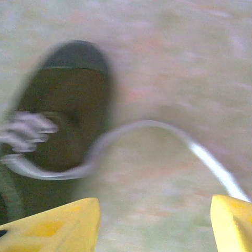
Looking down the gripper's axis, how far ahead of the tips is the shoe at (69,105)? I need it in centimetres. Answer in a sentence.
The forward distance from the fingertips along the gripper's axis to the shoe at (69,105) is 11.5 cm.
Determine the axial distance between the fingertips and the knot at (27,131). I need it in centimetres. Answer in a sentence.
Looking down the gripper's axis, the fingertips are behind the knot at (27,131) by 8.2 cm.
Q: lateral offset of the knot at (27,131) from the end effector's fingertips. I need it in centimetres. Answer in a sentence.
The off-center distance of the knot at (27,131) from the gripper centerline is 10.6 cm left.
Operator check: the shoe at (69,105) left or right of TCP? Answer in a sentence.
Relative to my fingers, the shoe at (69,105) is on my left.
